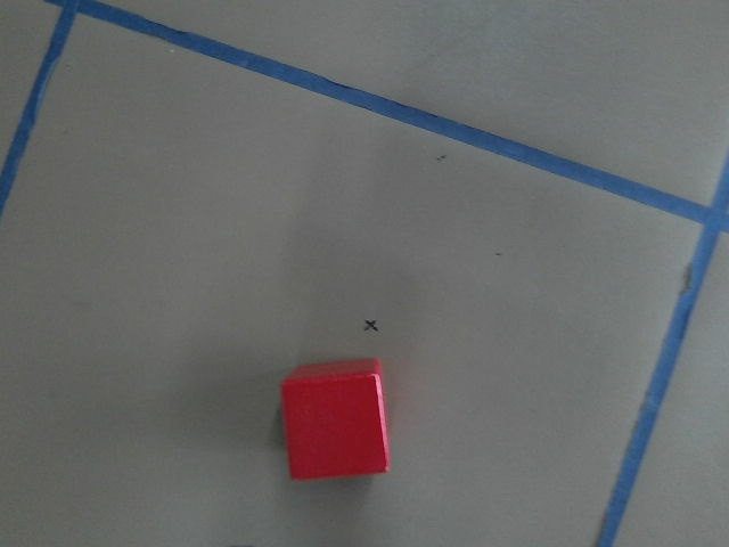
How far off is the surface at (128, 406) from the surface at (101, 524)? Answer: 72 mm
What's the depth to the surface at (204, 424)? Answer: 312 mm
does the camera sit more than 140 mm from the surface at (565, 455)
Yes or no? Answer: yes
